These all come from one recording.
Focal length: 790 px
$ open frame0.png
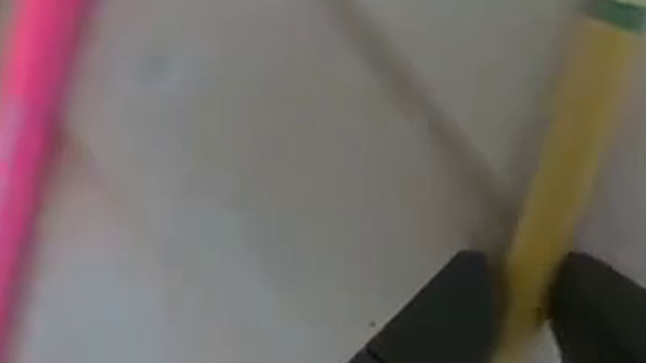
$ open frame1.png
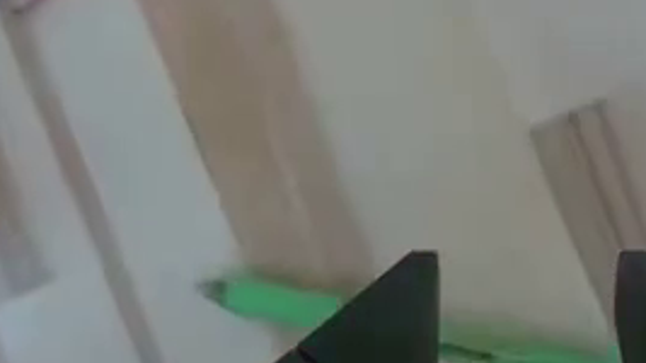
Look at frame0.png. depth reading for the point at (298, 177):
10.3 cm
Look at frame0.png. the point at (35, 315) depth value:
11.6 cm
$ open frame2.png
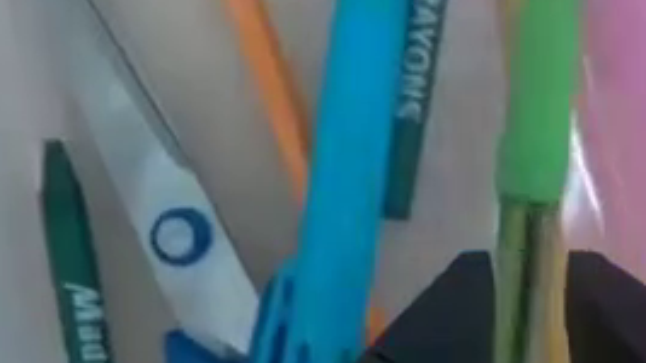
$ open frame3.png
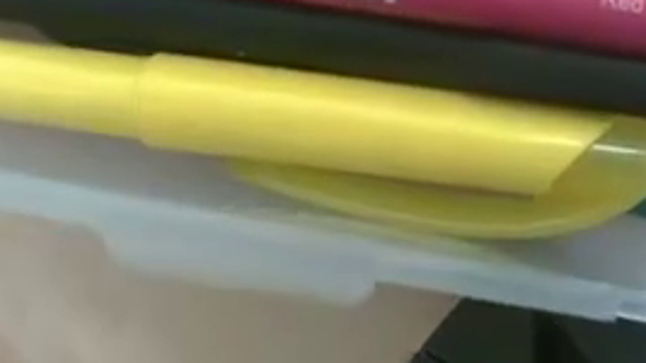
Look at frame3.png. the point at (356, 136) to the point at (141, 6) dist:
2.9 cm
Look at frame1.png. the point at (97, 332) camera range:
25.3 cm
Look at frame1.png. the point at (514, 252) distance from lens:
20.8 cm
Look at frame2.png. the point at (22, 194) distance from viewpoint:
16.6 cm
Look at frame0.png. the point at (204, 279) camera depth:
11.0 cm
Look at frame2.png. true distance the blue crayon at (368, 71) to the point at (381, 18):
1.1 cm
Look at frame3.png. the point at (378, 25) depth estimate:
8.3 cm
